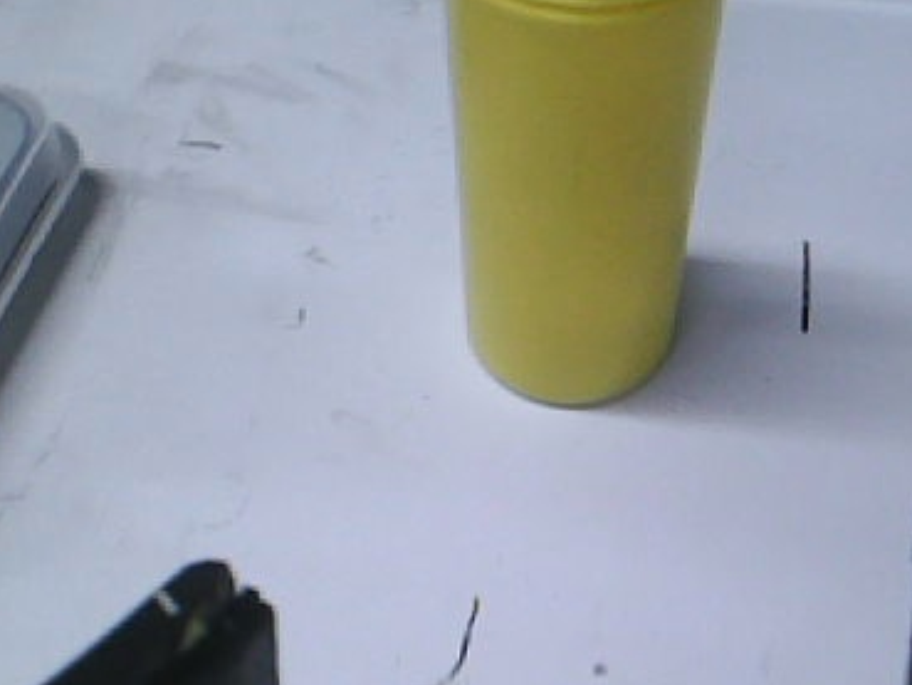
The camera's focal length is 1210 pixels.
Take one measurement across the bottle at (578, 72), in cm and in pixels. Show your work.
Real span ≈ 5.8 cm
Endpoints: (451, 72), (710, 72)
Span in pixels = 710 - 451 = 259 px
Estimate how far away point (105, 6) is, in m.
0.46
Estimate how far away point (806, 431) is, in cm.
34.9
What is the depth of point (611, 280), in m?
0.31
